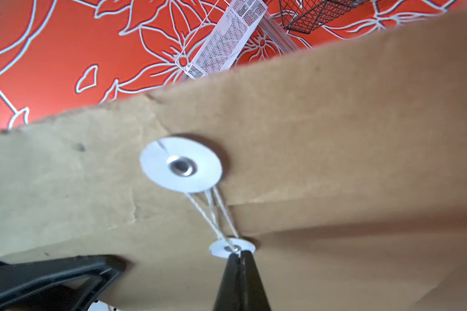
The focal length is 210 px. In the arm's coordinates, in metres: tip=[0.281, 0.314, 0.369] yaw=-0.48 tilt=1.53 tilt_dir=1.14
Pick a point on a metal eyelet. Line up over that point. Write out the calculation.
Metal eyelet: at (181, 165)
Going straight down, the gripper lands at: (242, 263)
Offset right in the picture: about 0.021 m, ignoring height (the point only appears left of the landing spot because of the viewpoint)
Offset up in the picture: about 0.003 m
Picture right, in the arm's axes = (cos(yaw), sin(yaw)) = (cos(-0.48), sin(-0.48)) = (0.887, -0.462)
Picture up, in the arm's axes = (-sin(yaw), cos(yaw)) = (0.462, 0.887)
Move = offset right * picture right + offset up * picture up = 0.021 * (0.887, -0.462) + 0.003 * (0.462, 0.887) = (0.020, -0.007) m
New position = tip + move = (0.281, 0.314) + (0.020, -0.007) = (0.301, 0.307) m
Distance to move = sqrt(0.020^2 + (-0.007)^2) = 0.021 m
Already lined up (within 0.02 m)? 0.021 >= 0.02, so no
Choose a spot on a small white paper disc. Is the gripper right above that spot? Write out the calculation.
Small white paper disc: at (218, 249)
Going straight down, the gripper lands at: (242, 263)
Offset right in the picture: about -0.020 m
Offset up in the picture: about 0.018 m
Picture right, in the arm's axes = (cos(yaw), sin(yaw)) = (cos(-0.48), sin(-0.48)) = (0.887, -0.462)
Picture up, in the arm's axes = (-sin(yaw), cos(yaw)) = (0.462, 0.887)
Move = offset right * picture right + offset up * picture up = -0.020 * (0.887, -0.462) + 0.018 * (0.462, 0.887) = (-0.009, 0.025) m
New position = tip + move = (0.281, 0.314) + (-0.009, 0.025) = (0.272, 0.339) m
Distance to move = sqrt((-0.009)^2 + 0.025^2) = 0.027 m
Lined up (within 0.02 m)? 0.027 >= 0.02, so no
